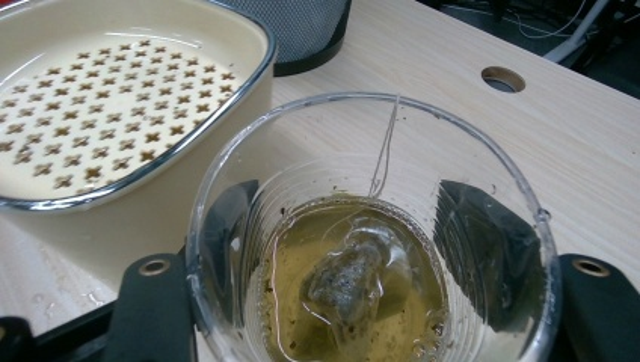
The distance from the camera to the point at (56, 172) is 13.6 centimetres.
From where the picture was taken, the point at (606, 91) is about 36.6 centimetres away.
The camera sees the point at (343, 64) at a depth of 37.0 centimetres.
Between the point at (556, 141) and the point at (464, 24), the one lying at greater depth is the point at (464, 24).
From the lens, the point at (192, 27) is about 19.1 centimetres away.
From the viewpoint of this photo, the point at (574, 219) is 26.0 centimetres away.
Taking depth into account, the point at (192, 27) and the point at (574, 219) are 31.1 centimetres apart.
